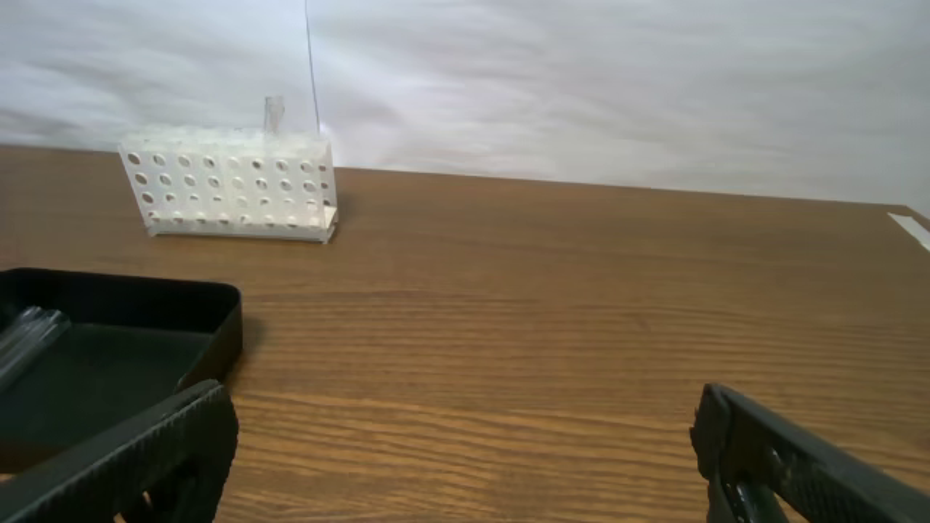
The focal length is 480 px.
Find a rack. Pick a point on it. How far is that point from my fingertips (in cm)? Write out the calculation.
Where the fingertips would meet: at (464, 412), depth ≈ 9.9 cm
Rack: at (233, 186), depth ≈ 44.7 cm
Ahead = object depth - fingertip depth = 44.7 - 9.9 = 34.8 cm
Right of the fingertips ≈ -21.7 cm
Down from the fingertips ≈ -10.5 cm
Total distance = sqrt(ahead^2 + right^2 + down^2) = sqrt(34.8^2 + (-21.7)^2 + (-10.5)^2) = 42.3 cm
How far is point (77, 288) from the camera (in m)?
0.341
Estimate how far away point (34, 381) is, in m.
0.310
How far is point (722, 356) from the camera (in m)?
0.367
